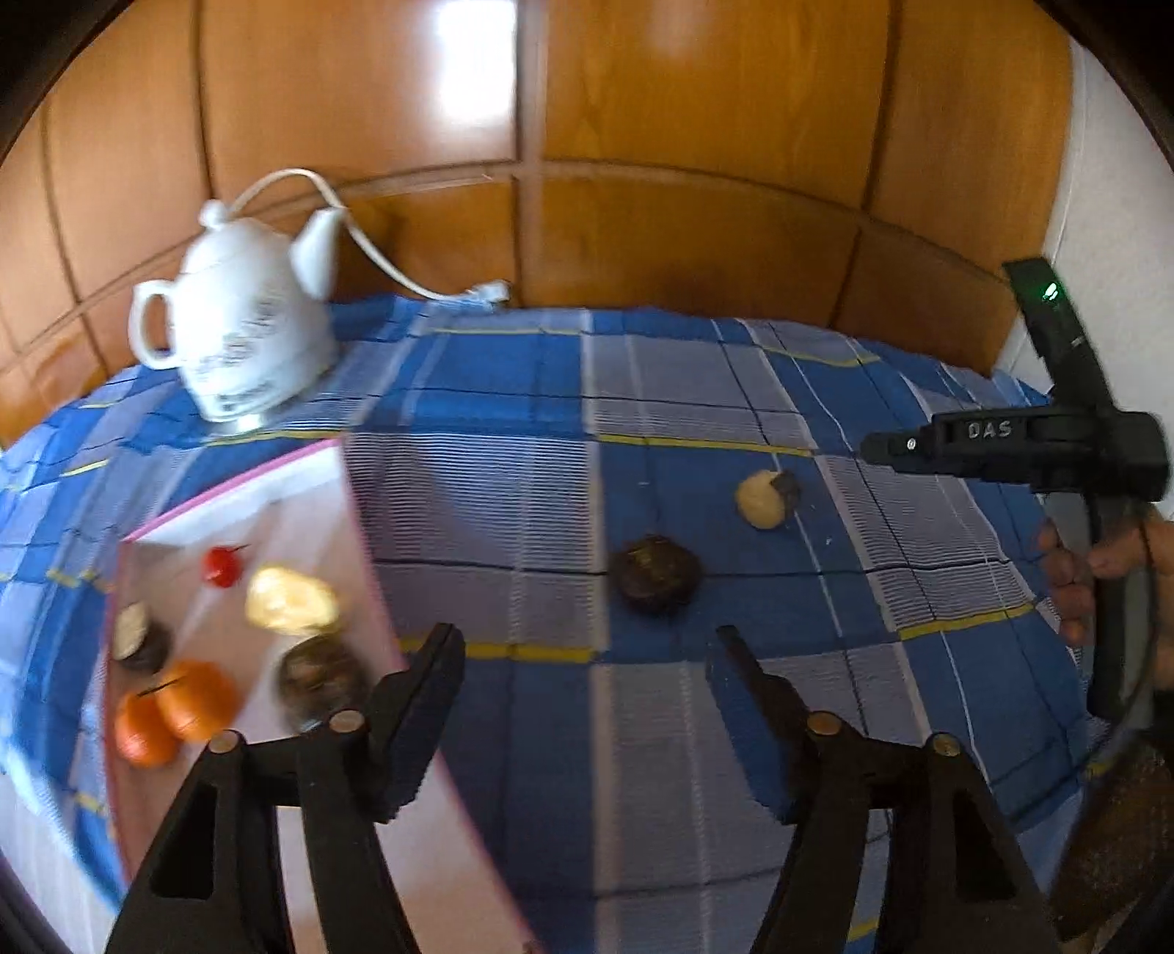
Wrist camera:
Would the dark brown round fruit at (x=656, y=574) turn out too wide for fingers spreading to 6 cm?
nope
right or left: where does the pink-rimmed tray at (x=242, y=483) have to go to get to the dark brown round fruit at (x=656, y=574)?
right
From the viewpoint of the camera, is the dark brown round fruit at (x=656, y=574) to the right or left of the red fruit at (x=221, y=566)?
right
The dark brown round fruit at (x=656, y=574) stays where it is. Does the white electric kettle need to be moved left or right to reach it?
right
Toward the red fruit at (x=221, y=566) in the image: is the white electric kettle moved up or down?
down
